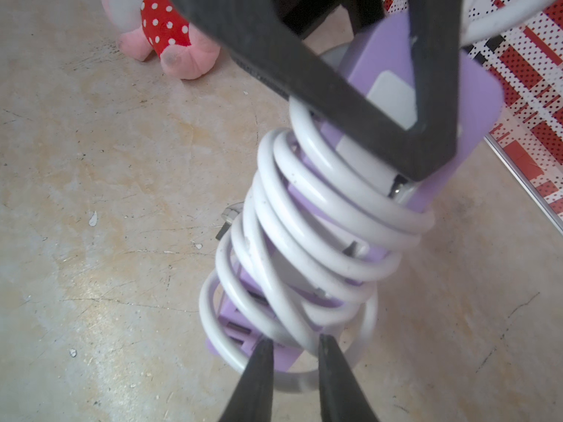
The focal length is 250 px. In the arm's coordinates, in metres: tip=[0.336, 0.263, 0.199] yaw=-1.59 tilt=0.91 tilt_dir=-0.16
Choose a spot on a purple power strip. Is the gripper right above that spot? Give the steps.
Purple power strip: pixel (378, 51)
Going straight down, the gripper lands at: (292, 358)
Offset right in the picture ≈ 0.013 m
Offset up in the picture ≈ 0.076 m
Picture right, in the arm's axes = (cos(yaw), sin(yaw)) = (cos(-1.59), sin(-1.59)) = (-0.019, -1.000)
Picture up, in the arm's axes = (-sin(yaw), cos(yaw)) = (1.000, -0.019)
Move = offset right × picture right + offset up × picture up = 0.013 × (-0.019, -1.000) + 0.076 × (1.000, -0.019) = (0.076, -0.014) m
Target = tip + move = (0.336, 0.263) + (0.076, -0.014) = (0.412, 0.249) m
Distance to move = √(0.076² + (-0.014)²) = 0.077 m
Lined up (within 0.02 m)? 0.077 ≥ 0.02, so no
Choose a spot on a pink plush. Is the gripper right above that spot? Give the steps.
Pink plush: pixel (188, 52)
Going straight down, the gripper lands at: (292, 358)
Offset right in the picture ≈ -0.119 m
Offset up in the picture ≈ 0.324 m
Picture right, in the arm's axes = (cos(yaw), sin(yaw)) = (cos(-1.59), sin(-1.59)) = (-0.019, -1.000)
Picture up, in the arm's axes = (-sin(yaw), cos(yaw)) = (1.000, -0.019)
Move = offset right × picture right + offset up × picture up = -0.119 × (-0.019, -1.000) + 0.324 × (1.000, -0.019) = (0.326, 0.113) m
Target = tip + move = (0.336, 0.263) + (0.326, 0.113) = (0.662, 0.376) m
Distance to move = √(0.326² + 0.113²) = 0.345 m
Lined up (within 0.02 m)? 0.345 ≥ 0.02, so no
